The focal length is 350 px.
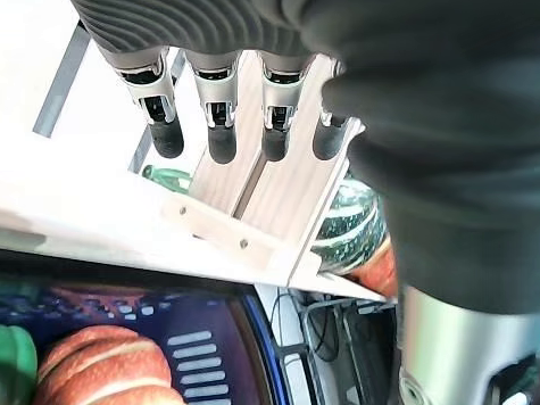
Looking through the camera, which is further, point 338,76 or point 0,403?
point 0,403

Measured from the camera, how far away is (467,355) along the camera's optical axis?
0.061m

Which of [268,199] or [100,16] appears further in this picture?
[268,199]

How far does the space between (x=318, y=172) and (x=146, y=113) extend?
0.537ft

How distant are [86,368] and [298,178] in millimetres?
240

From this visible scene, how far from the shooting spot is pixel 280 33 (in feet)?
0.264

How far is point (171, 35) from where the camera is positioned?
0.281 feet

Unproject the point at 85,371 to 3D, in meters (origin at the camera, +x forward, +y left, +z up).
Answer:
(0.282, 0.156, -0.143)

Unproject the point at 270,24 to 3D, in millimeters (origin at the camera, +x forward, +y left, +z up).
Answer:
(78, 0, 37)

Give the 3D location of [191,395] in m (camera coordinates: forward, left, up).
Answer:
(0.389, 0.091, -0.223)

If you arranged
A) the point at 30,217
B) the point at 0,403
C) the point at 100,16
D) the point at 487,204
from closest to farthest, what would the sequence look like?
the point at 487,204
the point at 100,16
the point at 30,217
the point at 0,403

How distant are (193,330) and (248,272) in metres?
0.199

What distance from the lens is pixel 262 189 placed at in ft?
0.988

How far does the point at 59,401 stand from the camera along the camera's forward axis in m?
0.268

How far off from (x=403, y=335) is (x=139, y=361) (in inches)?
11.74

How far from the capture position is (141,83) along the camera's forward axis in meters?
0.122

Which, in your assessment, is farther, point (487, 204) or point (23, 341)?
point (23, 341)

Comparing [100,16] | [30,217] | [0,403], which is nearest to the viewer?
[100,16]

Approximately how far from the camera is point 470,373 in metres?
0.062

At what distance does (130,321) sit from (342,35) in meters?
0.365

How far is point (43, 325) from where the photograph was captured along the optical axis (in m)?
0.301

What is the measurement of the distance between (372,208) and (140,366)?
25.6 cm

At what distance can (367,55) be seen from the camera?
5.6cm
